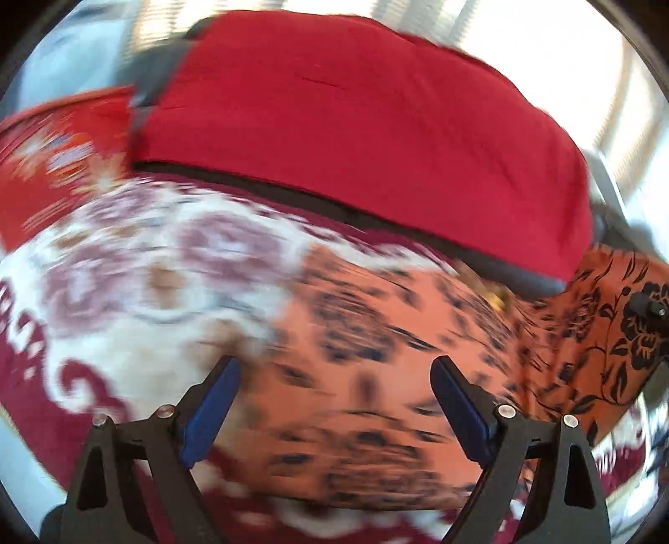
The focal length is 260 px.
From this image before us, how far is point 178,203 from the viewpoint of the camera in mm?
295

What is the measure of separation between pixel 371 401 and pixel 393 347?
0.05 m

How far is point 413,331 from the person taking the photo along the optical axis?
217mm

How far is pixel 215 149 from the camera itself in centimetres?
39.6

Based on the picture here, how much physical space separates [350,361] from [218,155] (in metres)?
0.43

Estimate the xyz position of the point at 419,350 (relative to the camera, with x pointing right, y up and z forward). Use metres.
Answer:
(0.072, -0.054, 0.202)

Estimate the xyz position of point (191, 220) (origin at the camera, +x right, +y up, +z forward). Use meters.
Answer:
(-0.171, 0.077, 0.269)

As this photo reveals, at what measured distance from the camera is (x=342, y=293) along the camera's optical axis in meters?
0.23

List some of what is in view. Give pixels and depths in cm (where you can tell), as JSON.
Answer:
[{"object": "orange floral garment", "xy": [376, 376], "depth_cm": 18.0}, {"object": "red cushion", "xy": [368, 129], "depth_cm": 41.2}, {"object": "floral blanket", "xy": [138, 285], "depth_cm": 18.1}, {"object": "red printed box", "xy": [54, 163]}]

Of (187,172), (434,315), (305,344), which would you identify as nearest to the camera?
(305,344)

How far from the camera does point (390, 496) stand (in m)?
0.12

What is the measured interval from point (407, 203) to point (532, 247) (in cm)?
32.6

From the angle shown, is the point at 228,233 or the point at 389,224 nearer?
the point at 228,233

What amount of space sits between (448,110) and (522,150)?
0.680ft

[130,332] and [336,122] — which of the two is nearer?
[130,332]

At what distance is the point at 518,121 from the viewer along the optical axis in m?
0.40

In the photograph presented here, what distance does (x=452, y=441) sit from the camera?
14.5 centimetres

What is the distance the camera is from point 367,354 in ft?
0.63
